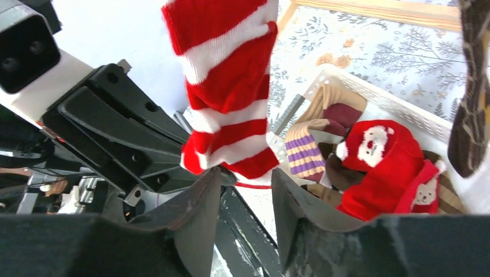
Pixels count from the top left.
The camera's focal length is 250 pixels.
If the purple-striped sock seen at x=303, y=153 were moved slightly rightward in the frame, would it get farther from the red Santa sock seen at x=387, y=161 in the image?
1) yes
2) no
Answer: 2
In a sideways sweep starting at the far right edge of the camera view, does the gripper line up with the red Santa sock seen at x=387, y=161 before or after its current spot?
1) after
2) before
Answer: 2
Quick one, camera's view: which side of the purple-striped sock seen at x=303, y=153 is farther from the gripper, right or left?
1) right
2) left
Answer: 1
